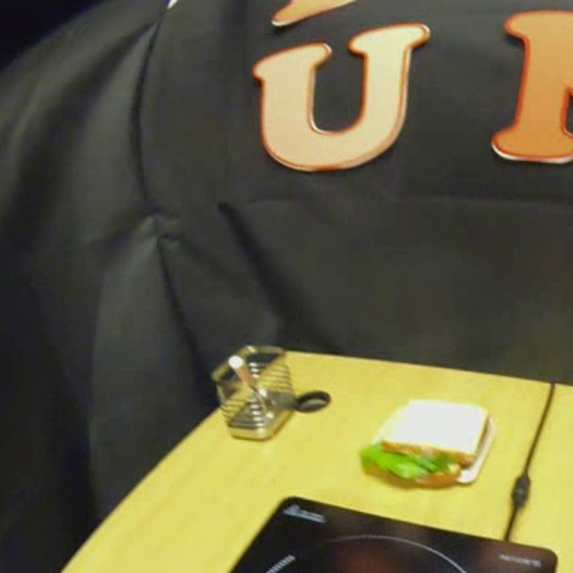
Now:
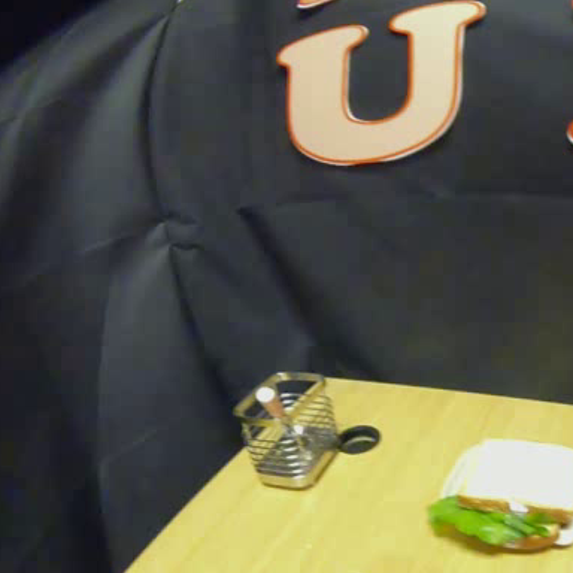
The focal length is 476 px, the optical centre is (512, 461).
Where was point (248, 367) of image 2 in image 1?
[224, 344]
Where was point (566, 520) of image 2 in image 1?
[466, 461]
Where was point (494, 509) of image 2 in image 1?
[409, 451]
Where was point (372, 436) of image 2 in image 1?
[324, 399]
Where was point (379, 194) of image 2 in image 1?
[337, 195]
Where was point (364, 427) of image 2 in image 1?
[318, 392]
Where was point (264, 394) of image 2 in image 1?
[235, 362]
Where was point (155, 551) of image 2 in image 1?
[142, 489]
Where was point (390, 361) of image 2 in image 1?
[344, 338]
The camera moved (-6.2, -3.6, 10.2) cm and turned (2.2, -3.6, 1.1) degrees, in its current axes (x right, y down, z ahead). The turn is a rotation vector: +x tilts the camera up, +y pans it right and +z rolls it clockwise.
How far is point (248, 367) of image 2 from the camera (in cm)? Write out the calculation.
Same point in image 1: (224, 344)
Lens distortion: too large to triangulate
Depth by eye ≈ 67.5 cm
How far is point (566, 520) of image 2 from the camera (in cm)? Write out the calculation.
Same point in image 1: (466, 461)
Lens distortion: too large to triangulate
Depth by eye ≈ 41.3 cm
